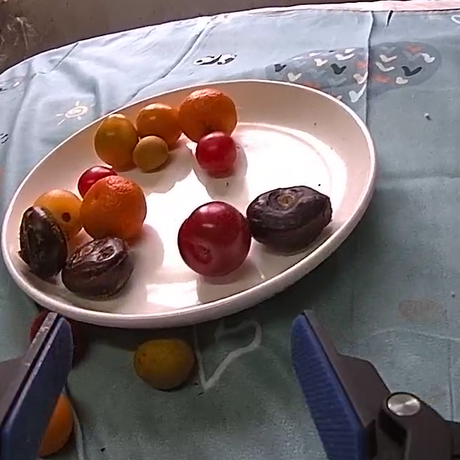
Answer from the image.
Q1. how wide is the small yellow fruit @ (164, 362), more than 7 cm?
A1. Nope.

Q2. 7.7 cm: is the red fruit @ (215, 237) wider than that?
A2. Nope.

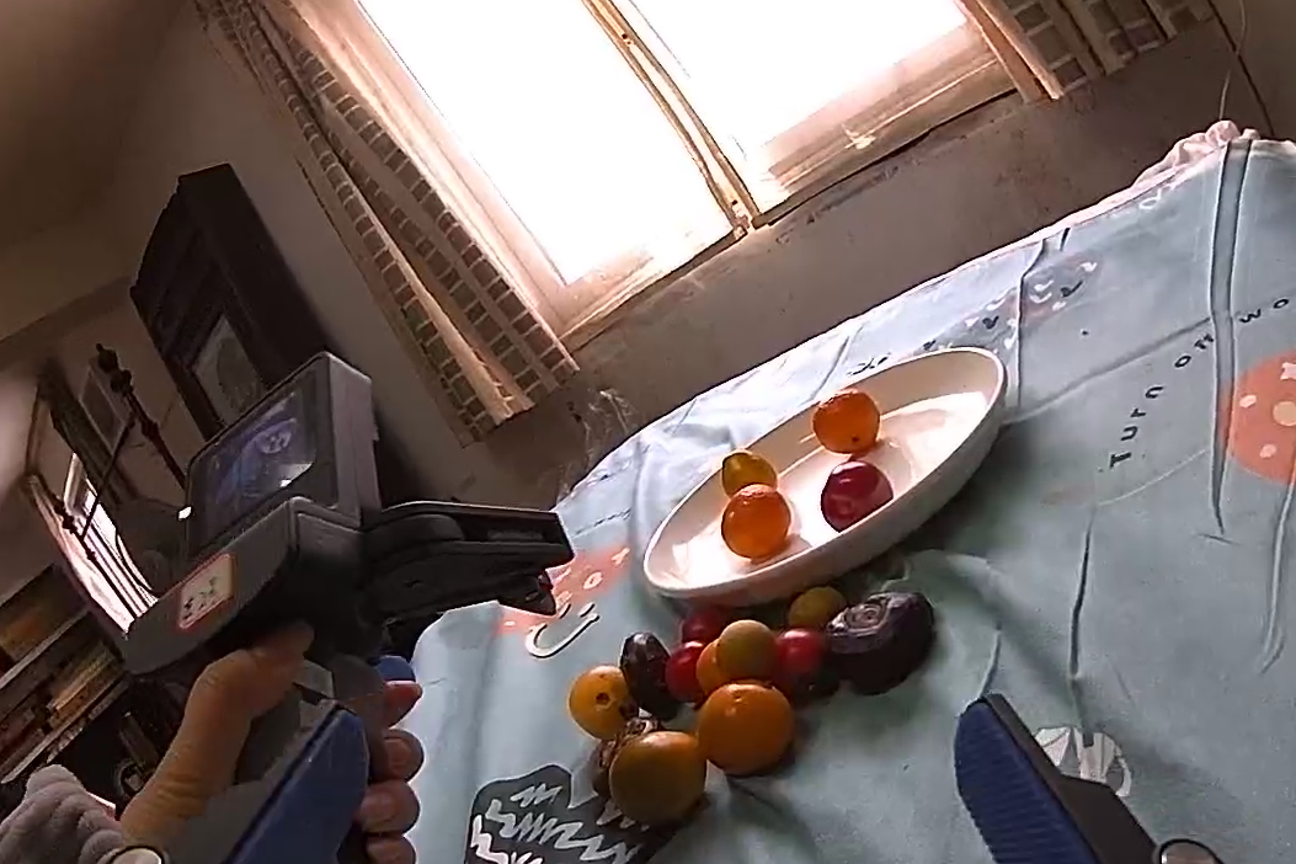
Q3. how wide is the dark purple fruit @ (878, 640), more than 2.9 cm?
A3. Yep.

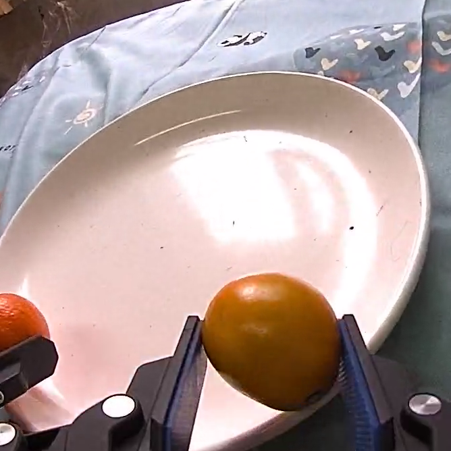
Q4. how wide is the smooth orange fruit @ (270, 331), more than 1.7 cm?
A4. Yep.

